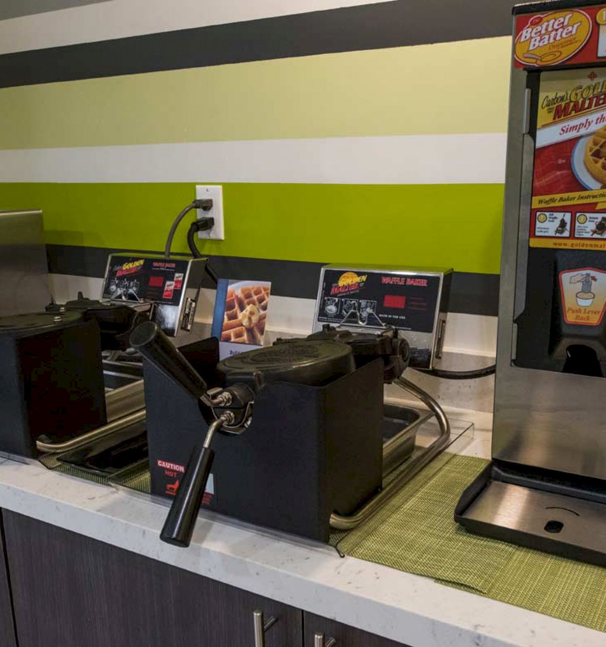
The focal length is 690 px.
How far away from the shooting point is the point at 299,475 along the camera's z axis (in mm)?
769

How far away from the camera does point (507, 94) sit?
112 cm

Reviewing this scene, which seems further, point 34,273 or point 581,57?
point 34,273

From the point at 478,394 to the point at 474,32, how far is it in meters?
0.61

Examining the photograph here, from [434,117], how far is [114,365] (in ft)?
2.51

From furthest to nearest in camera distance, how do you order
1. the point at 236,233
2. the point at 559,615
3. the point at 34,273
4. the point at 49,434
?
the point at 34,273 > the point at 236,233 > the point at 49,434 > the point at 559,615

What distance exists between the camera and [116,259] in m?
1.50

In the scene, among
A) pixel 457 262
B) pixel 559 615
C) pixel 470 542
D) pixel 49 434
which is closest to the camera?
pixel 559 615

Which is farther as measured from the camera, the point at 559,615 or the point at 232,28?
the point at 232,28

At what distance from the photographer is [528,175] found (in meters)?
0.85

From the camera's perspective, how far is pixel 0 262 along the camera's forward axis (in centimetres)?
165

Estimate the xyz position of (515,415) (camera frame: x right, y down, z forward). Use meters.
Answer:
(0.28, 0.12, 0.91)

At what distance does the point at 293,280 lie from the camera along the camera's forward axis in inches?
55.8

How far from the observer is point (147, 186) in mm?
1570

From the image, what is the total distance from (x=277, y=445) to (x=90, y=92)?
3.84 ft

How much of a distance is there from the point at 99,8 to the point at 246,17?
15.7 inches

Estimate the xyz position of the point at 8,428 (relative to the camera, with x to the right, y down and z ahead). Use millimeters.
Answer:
(-440, 157, 1033)

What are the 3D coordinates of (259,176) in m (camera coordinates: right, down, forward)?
(-0.09, -0.30, 1.41)

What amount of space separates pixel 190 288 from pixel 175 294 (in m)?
0.03

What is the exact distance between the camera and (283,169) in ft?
4.53

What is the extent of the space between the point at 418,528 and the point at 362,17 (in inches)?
34.7

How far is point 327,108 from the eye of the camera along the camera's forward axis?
1305 millimetres
